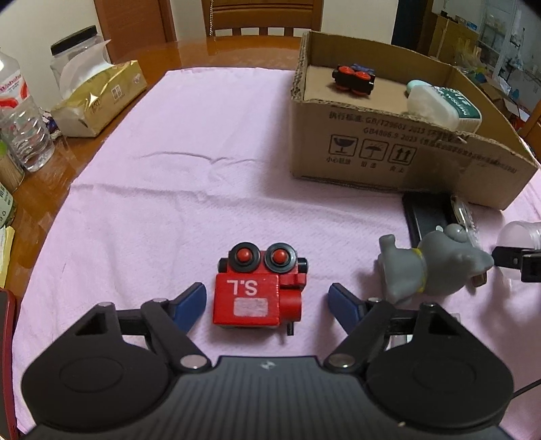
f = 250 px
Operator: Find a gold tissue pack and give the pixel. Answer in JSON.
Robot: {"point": [101, 98]}
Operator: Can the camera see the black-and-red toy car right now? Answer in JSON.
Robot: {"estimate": true}
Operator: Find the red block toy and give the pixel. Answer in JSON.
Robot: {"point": [257, 294]}
